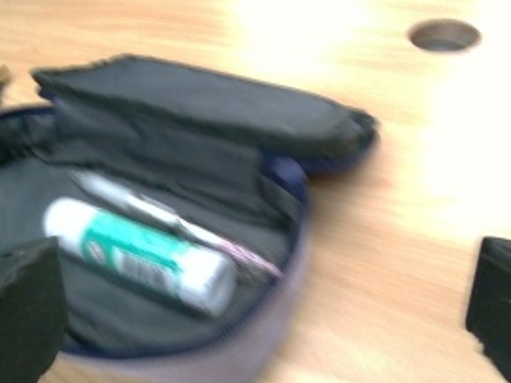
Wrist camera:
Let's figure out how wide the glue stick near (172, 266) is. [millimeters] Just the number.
25

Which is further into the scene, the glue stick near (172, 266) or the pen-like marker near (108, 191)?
pen-like marker

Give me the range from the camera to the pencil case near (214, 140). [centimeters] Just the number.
20.4

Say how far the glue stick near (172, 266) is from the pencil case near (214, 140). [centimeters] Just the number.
6.9

